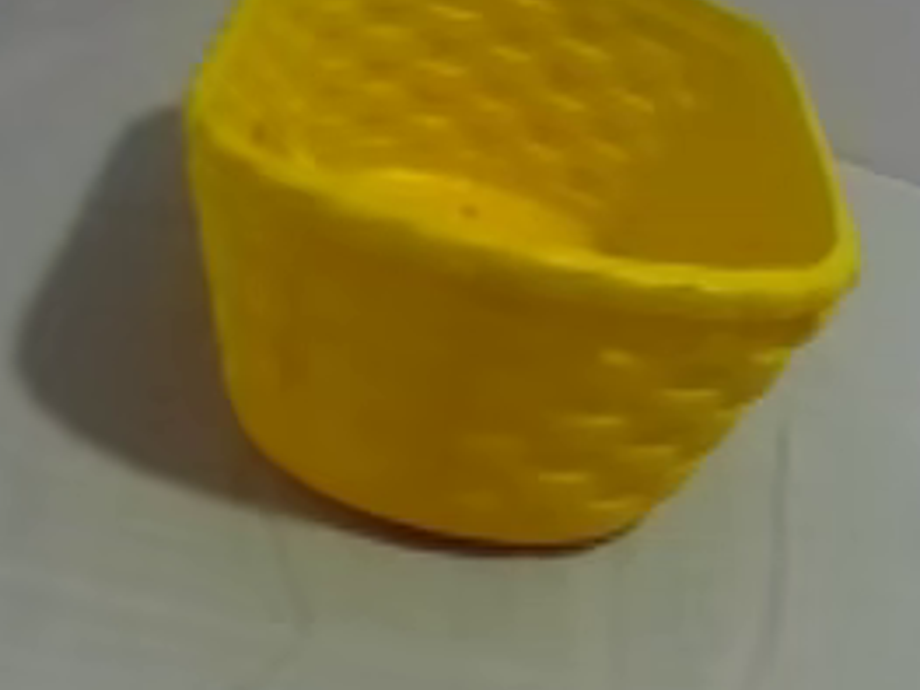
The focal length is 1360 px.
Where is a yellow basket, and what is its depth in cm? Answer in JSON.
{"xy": [453, 348], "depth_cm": 35.7}
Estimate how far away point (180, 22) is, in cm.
66.2
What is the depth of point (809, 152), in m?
0.427
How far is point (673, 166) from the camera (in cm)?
52.3
